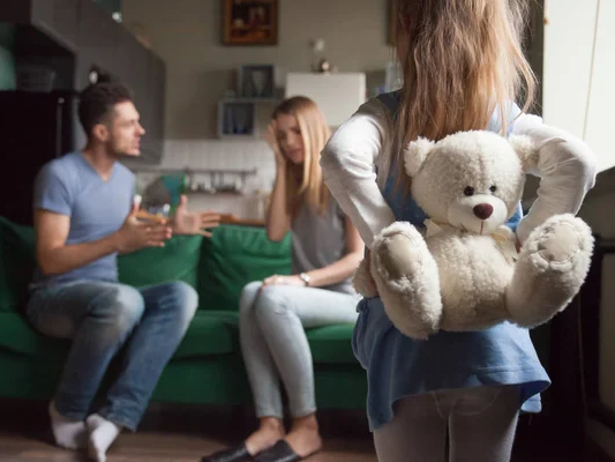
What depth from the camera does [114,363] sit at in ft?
7.70

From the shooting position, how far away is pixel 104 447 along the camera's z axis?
2.08 meters

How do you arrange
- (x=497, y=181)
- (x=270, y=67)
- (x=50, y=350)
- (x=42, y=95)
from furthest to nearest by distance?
(x=270, y=67), (x=42, y=95), (x=50, y=350), (x=497, y=181)

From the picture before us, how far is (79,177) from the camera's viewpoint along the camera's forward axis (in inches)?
94.2

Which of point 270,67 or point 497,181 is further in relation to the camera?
point 270,67

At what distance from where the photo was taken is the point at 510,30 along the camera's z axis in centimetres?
94

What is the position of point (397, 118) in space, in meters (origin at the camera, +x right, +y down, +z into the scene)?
(0.12, -0.15, 0.93)

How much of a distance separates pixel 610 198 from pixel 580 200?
117cm

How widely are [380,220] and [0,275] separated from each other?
6.37 feet

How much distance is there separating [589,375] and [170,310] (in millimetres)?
1291

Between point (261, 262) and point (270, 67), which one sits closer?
point (261, 262)

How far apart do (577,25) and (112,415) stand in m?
2.06

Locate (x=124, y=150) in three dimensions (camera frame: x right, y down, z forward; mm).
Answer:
(-651, -285, 2547)

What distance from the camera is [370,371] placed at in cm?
93

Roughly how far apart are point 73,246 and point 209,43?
4.03m

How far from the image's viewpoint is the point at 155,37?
19.6 feet

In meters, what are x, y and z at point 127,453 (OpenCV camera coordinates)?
(-0.54, 0.67, 2.17)

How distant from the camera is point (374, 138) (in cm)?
91

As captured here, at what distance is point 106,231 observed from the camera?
2.43 m

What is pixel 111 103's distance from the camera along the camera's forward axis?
101 inches

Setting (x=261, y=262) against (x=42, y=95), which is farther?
(x=42, y=95)

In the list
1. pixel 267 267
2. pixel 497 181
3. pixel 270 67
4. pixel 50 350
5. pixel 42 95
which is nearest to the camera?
pixel 497 181

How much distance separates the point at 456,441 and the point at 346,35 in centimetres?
528
